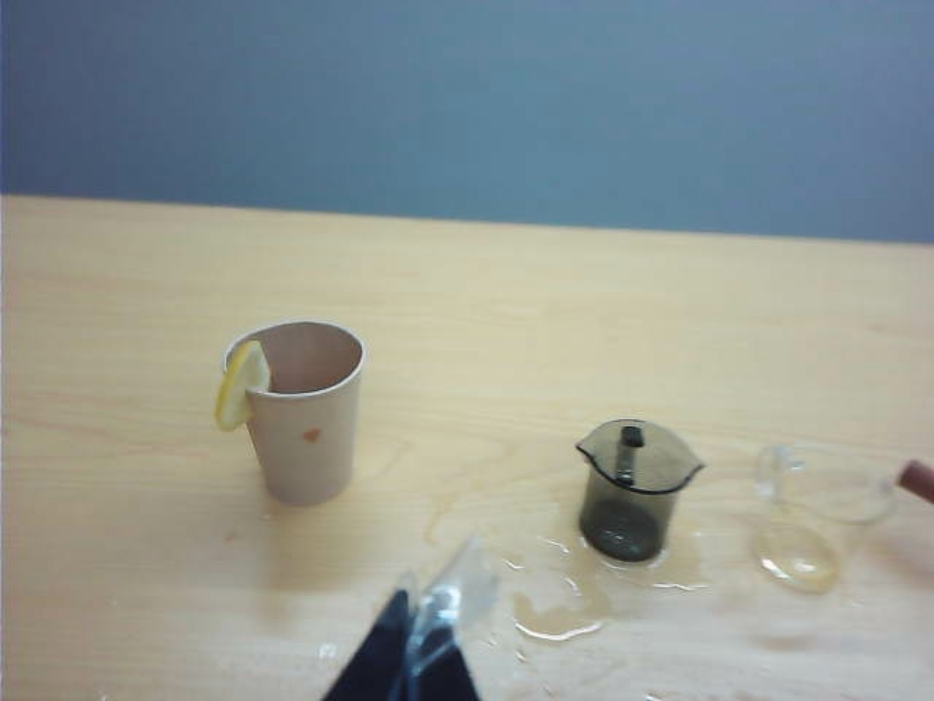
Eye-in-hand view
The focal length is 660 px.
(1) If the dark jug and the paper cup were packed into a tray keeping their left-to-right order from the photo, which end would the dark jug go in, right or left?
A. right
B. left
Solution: A
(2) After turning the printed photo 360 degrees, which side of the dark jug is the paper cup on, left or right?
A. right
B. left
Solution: B
